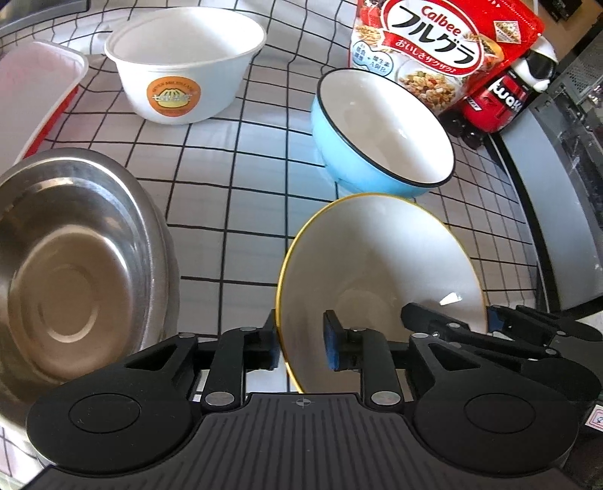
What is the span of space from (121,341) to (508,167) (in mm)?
562

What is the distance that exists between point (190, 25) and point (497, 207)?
0.480 m

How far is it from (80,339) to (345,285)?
19.0 centimetres

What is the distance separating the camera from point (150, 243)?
127 mm

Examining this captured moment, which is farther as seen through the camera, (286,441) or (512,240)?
(512,240)

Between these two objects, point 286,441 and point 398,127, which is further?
point 398,127

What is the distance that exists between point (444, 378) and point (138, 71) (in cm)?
25.0

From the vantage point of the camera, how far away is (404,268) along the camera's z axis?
0.193 meters

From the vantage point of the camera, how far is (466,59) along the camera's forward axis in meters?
0.243

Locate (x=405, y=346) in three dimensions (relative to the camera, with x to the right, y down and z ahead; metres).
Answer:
(0.037, 0.035, 0.092)

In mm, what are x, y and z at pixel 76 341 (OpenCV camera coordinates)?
(-153, 63, 138)

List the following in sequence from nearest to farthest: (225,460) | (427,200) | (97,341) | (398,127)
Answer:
(225,460), (97,341), (398,127), (427,200)

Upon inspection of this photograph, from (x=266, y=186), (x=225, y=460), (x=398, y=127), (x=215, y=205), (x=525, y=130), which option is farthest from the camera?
(x=525, y=130)

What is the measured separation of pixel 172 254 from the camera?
14.1 cm

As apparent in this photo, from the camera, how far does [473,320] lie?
6.70 inches

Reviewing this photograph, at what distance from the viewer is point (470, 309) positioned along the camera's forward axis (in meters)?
0.172

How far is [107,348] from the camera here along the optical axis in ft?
0.473

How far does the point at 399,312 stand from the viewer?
0.196 metres

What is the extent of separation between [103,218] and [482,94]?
1.522 ft

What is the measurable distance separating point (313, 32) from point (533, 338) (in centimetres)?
41.4

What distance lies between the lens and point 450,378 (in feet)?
0.205

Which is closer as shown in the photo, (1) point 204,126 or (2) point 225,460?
(2) point 225,460

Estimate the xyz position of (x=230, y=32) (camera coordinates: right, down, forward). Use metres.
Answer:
(-0.075, -0.227, 0.223)
